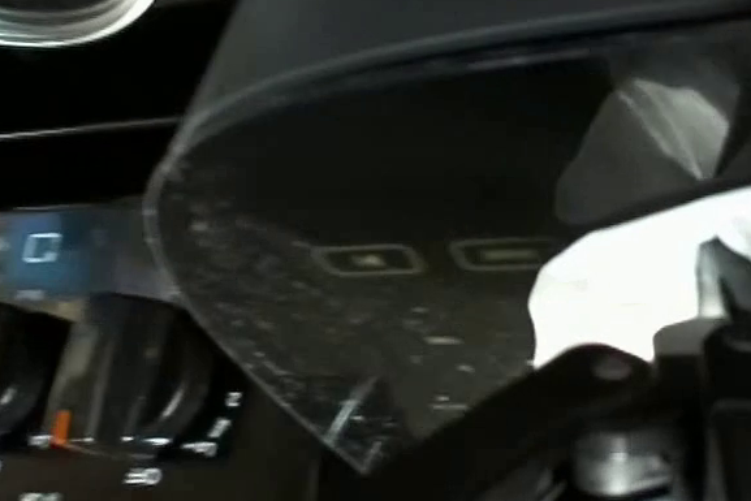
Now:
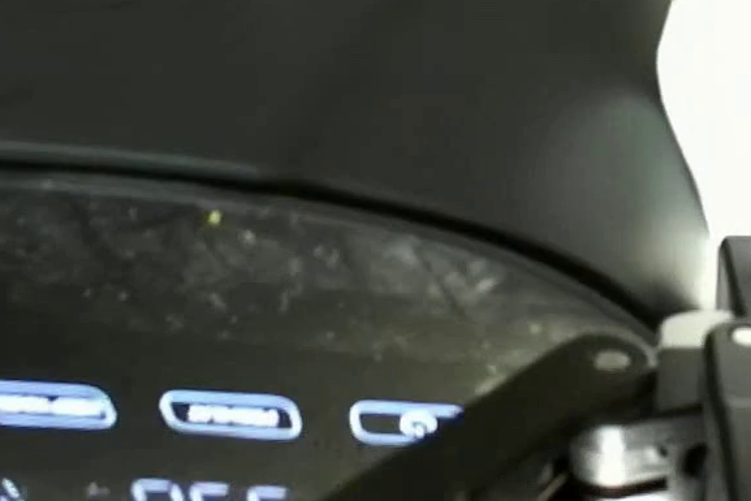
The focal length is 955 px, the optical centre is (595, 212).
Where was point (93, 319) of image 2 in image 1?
[734, 161]
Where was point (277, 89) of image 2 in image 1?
out of view
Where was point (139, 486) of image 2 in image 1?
out of view
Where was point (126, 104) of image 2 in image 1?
out of view
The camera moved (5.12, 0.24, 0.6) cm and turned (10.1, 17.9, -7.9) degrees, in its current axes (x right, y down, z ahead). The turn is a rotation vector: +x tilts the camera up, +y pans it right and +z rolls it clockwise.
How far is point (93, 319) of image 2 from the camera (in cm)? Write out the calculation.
Match in image 1: (734, 161)
Lens distortion: small
Without the rotation = (734, 161) rotated by (-10.1, -17.9, 7.9) degrees = (427, 330)
Parallax in x = 427 - 93 = 334 px
Pixels from centre = 427 - 595 = -168 px
Depth = (focal length * move right - pixels from centre * move ahead) / parallax = (955 * 5.12 - (-168) * 0.6) / 334 = (4889.6 - (-100.8)) / 334 = 4990.4 / 334 = 14.9 cm
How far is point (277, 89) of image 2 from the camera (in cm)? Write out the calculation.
Match in image 1: out of view, so can't triangulate
Depth by eye: about 15.1 cm
